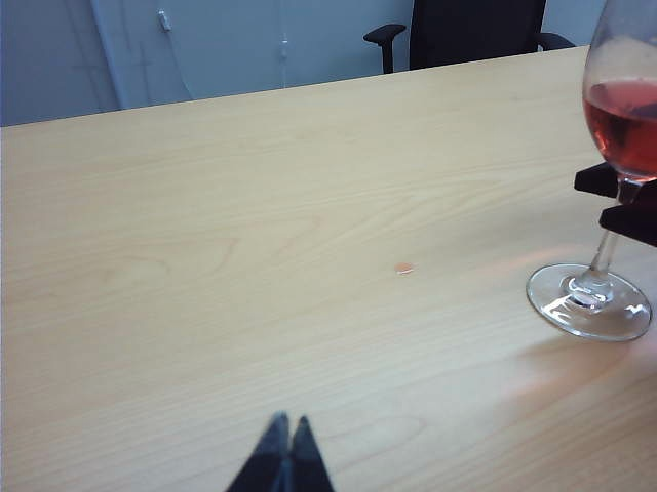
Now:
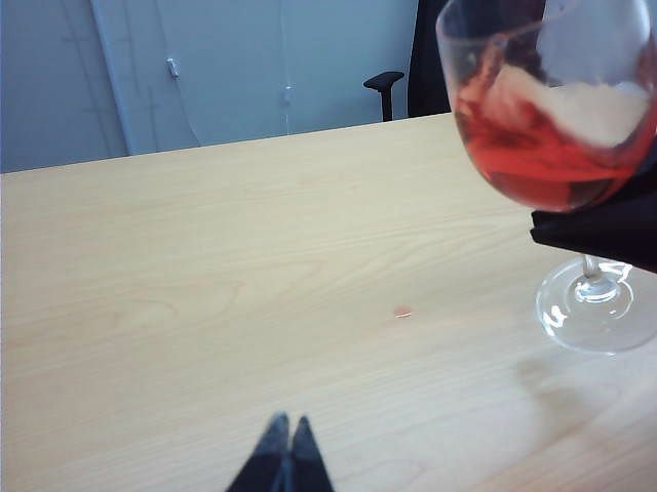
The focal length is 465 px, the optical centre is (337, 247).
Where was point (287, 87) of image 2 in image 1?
[284, 41]
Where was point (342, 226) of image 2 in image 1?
[340, 181]
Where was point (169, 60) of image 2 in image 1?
[161, 13]
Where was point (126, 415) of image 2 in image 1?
[119, 373]
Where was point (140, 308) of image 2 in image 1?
[131, 265]
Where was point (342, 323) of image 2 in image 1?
[340, 280]
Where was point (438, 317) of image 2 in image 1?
[440, 273]
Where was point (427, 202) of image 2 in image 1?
[429, 157]
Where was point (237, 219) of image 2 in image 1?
[232, 175]
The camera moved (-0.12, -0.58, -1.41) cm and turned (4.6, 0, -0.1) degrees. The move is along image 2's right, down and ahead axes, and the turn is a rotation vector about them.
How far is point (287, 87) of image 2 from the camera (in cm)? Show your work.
Same point in image 1: (284, 41)
Lens distortion: small
With the camera's turn undone = (284, 41) rotated by (-4.6, 0, 0.1) degrees = (286, 84)
Disparity in y = 84 - 87 = -3 px, too small to triangulate
Estimated depth ~ 195.1 cm
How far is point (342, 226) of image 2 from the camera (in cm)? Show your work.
Same point in image 1: (340, 181)
Lens distortion: small
With the camera's turn undone = (340, 181) rotated by (-4.6, 0, 0.1) degrees = (340, 219)
Disparity in y = 219 - 226 = -7 px, too small to triangulate
Estimated depth ~ 47.8 cm
